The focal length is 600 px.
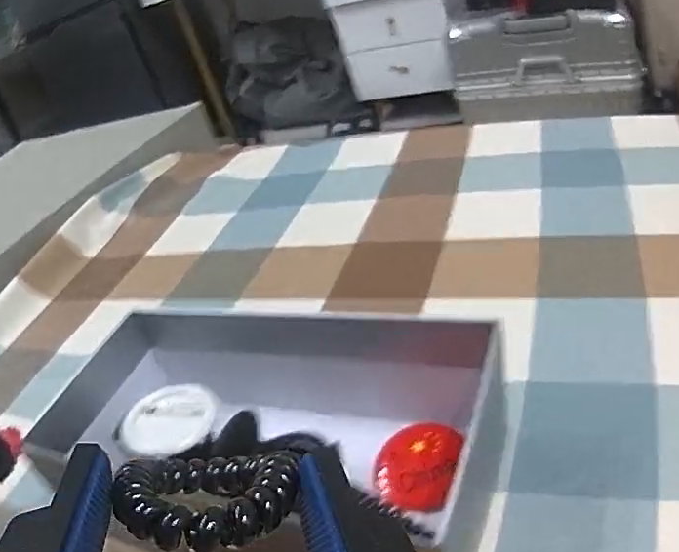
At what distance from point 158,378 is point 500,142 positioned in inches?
13.68

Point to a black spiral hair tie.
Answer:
[207,502]

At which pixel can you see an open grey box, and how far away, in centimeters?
[480,410], 18.6 centimeters

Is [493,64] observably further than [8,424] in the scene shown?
Yes

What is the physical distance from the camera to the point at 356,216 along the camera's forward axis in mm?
456

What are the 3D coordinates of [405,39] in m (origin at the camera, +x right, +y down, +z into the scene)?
(0.212, -0.676, 1.643)

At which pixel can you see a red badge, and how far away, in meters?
[421,458], 0.243 meters

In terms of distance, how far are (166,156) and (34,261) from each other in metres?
0.210

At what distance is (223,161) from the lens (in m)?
0.628

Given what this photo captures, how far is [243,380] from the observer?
29.4 cm

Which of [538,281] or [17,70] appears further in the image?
[17,70]

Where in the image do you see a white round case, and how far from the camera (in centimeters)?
(170, 416), 24.1 centimeters

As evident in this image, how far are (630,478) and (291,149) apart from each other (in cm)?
47.9

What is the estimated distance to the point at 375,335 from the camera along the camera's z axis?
9.70 inches

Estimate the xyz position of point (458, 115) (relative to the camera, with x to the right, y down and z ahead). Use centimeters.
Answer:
(36.3, -46.9, 172.2)

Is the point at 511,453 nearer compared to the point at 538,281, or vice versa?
the point at 511,453

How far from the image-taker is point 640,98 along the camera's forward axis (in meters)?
1.255

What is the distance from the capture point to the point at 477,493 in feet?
0.636

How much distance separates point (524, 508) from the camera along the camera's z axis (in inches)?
8.67

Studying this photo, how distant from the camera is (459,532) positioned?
17.1 centimetres

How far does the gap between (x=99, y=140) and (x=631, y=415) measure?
68.0cm
